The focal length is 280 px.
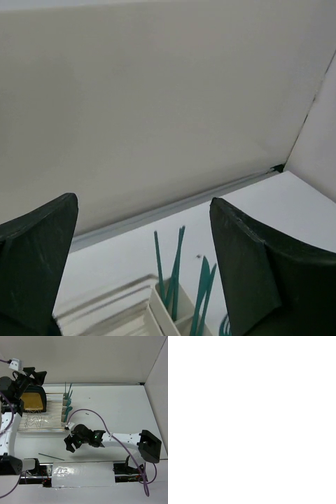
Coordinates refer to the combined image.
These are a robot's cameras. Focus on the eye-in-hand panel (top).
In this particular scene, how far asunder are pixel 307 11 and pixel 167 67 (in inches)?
14.93

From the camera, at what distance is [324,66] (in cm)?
81.4

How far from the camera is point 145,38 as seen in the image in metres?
0.476

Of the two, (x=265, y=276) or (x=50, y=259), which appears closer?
(x=265, y=276)

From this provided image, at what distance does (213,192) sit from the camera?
0.884 meters

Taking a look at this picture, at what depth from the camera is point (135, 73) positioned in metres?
0.507

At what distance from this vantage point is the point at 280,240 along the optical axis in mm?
87

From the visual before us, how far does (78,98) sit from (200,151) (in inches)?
14.76

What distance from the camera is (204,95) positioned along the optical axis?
63.3 cm

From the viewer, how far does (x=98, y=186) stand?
62.7 cm

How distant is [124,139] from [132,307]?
34.1 centimetres

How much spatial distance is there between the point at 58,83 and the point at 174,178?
0.409m

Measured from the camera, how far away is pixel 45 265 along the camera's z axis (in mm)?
105

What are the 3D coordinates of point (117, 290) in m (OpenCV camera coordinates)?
(-0.083, 0.199, 0.440)

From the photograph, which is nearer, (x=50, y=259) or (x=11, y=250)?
(x=11, y=250)

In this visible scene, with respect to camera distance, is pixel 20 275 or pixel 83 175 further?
pixel 83 175

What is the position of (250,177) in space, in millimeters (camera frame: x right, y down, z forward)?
(289, 33, 976)
